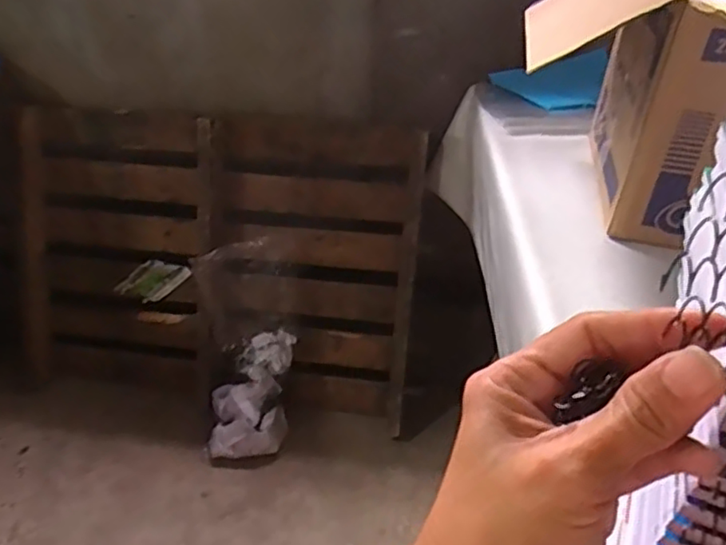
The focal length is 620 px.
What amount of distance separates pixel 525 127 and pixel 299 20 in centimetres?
60.1

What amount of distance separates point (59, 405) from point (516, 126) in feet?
3.971

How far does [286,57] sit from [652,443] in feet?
4.494

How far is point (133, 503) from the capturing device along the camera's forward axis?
133.5cm

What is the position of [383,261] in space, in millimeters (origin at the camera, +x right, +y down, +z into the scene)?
(45, -26, 1458)

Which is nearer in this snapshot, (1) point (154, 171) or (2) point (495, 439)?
(2) point (495, 439)

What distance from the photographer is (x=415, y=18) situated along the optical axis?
129.4 centimetres

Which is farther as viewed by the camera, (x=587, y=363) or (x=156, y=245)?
(x=156, y=245)

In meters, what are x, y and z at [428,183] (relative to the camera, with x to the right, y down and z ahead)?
(0.139, -0.195, 1.368)

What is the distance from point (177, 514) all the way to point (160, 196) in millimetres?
717

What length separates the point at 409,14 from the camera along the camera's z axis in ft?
4.234

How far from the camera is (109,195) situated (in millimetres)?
1452

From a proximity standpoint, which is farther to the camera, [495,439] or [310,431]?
[310,431]

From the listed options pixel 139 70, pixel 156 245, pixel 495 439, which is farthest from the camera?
pixel 156 245

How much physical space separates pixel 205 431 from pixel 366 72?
91.0cm

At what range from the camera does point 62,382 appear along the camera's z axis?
1500 millimetres

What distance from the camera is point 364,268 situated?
4.861ft

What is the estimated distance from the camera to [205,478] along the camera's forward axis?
1391 mm

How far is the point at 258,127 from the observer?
4.471ft

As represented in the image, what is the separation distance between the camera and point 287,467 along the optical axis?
1416 mm

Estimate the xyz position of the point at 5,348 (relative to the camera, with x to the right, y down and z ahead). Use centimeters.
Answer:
(-89.5, 19.1, 149.4)

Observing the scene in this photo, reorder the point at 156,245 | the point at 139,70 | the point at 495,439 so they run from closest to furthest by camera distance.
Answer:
the point at 495,439 → the point at 139,70 → the point at 156,245

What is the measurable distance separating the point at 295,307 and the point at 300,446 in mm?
323
